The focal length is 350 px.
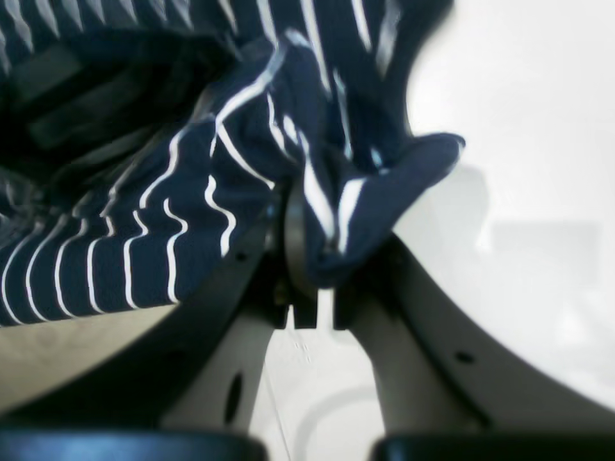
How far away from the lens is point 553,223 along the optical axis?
17.3 cm

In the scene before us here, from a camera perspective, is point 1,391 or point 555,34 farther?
point 1,391

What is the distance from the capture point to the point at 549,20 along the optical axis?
162 mm

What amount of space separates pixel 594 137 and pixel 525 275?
0.243 feet

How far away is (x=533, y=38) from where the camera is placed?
165 mm

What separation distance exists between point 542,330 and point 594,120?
10.9 centimetres

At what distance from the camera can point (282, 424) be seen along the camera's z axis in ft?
0.876

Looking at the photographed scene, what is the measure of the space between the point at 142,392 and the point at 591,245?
0.202 metres

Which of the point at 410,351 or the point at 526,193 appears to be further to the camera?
the point at 526,193

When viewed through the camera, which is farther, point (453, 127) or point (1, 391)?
point (1, 391)

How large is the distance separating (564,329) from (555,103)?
11.5cm

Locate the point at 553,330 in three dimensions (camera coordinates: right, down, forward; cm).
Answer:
(13.0, 5.3, 18.1)

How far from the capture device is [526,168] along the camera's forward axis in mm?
174

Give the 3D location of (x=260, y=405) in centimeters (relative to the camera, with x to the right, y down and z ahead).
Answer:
(-3.6, 13.5, 27.2)

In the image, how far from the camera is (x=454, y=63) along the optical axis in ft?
0.590

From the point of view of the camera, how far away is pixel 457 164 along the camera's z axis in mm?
187

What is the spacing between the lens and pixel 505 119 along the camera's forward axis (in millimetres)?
175

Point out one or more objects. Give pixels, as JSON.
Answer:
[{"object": "t-shirt", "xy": [163, 224]}]
